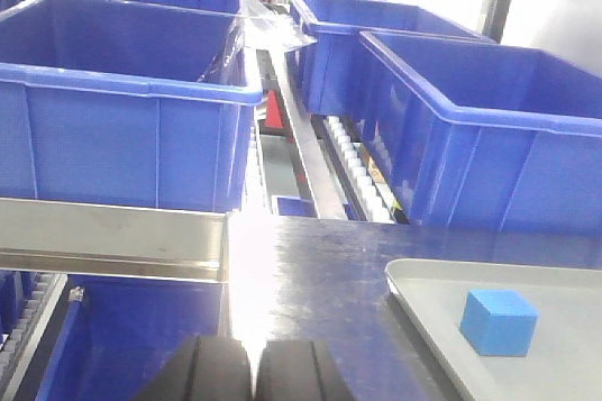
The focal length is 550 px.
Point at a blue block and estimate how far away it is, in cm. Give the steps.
Pixel: (499, 319)
Edges: (499, 290), (499, 355)
Apparent size = 355 - 290 = 65 px
True size ≈ 4.7 cm
Distance = focal length * true size / apparent size = 550 * 4.7 / 65 = 39.8 cm
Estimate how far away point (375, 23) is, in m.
1.206
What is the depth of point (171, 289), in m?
1.165
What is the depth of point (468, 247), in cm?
59.8
